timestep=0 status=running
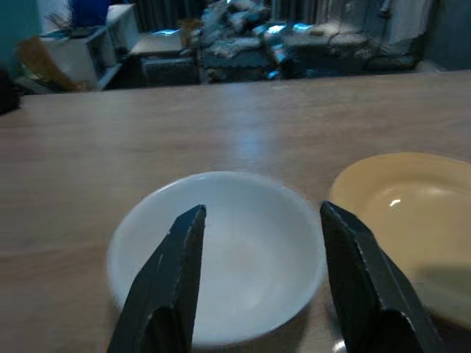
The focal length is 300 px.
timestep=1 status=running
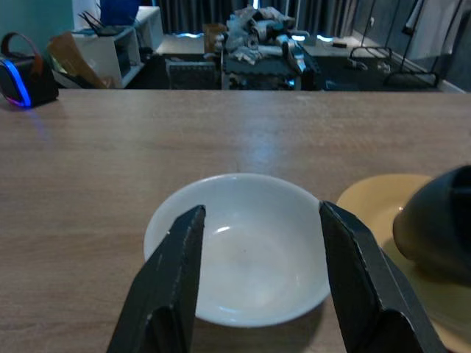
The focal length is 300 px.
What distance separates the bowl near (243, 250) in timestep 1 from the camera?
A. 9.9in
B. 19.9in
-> A
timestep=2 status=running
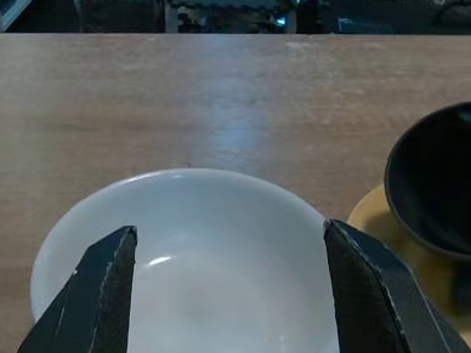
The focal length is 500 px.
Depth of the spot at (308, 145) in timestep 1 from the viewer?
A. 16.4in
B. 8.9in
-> A
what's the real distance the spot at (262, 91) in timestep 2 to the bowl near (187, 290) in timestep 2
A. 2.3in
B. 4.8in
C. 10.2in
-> C
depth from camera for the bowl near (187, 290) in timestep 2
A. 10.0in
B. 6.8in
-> A
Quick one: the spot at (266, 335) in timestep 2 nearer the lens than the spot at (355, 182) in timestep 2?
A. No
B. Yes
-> B
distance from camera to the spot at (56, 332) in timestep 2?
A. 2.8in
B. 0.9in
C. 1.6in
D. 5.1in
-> A
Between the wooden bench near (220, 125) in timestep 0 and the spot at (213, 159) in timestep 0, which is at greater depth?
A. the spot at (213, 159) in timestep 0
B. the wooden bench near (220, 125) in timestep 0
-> B
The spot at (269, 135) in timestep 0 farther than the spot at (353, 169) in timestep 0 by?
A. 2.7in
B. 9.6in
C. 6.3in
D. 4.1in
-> D
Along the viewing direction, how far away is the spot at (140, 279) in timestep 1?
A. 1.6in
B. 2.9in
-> B
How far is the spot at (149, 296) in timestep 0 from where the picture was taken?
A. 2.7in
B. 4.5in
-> A
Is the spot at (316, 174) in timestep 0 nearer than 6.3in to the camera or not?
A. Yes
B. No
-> B
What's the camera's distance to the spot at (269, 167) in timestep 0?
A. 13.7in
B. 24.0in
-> A
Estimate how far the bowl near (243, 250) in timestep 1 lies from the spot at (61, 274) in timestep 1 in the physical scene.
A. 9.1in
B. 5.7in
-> B
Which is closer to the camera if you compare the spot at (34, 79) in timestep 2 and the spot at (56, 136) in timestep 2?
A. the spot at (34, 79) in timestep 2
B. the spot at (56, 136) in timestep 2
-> B
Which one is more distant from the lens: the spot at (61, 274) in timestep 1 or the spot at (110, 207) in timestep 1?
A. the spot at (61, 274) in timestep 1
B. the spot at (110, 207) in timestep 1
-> B
